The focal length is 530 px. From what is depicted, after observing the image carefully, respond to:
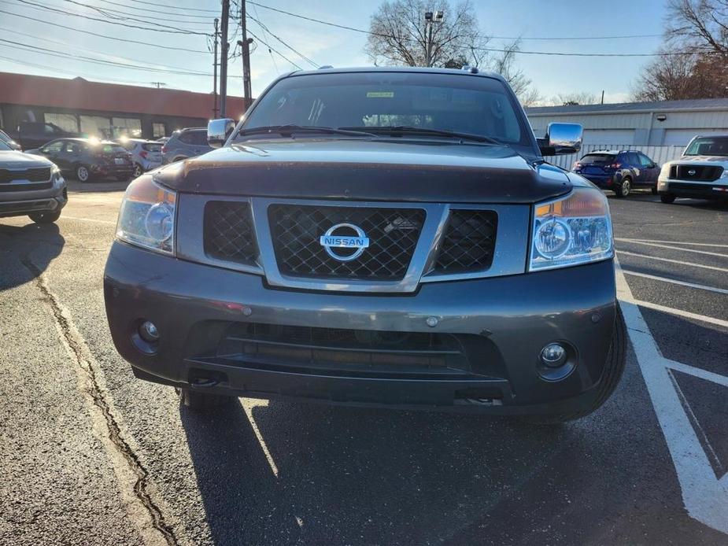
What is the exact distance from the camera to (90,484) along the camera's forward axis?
2080mm

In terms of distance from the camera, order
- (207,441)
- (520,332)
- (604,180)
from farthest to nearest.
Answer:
1. (604,180)
2. (207,441)
3. (520,332)

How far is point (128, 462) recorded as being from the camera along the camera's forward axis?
7.29 feet

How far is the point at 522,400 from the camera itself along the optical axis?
6.14 feet

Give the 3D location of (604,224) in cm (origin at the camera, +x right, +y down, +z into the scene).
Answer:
(91, -18, 202)

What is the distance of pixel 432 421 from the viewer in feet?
8.81

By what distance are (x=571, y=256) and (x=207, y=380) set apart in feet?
4.59

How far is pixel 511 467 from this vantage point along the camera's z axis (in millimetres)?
2297

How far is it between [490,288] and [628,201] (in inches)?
631

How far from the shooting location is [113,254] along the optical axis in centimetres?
211

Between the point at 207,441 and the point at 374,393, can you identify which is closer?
the point at 374,393

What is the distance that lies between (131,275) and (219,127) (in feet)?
6.32

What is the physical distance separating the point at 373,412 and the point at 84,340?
206 centimetres

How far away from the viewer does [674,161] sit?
1447 centimetres

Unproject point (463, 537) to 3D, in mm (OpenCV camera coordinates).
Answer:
(347, 920, 1856)

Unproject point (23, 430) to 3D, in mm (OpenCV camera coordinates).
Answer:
(-1557, 721, 2441)

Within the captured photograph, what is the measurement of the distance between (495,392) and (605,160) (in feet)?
58.1

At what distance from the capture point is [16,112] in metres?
31.0

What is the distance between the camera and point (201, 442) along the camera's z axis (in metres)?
2.39

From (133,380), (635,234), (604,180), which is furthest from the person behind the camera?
(604,180)

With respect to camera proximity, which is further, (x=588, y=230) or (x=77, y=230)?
(x=77, y=230)

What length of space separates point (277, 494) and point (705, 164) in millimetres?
15131
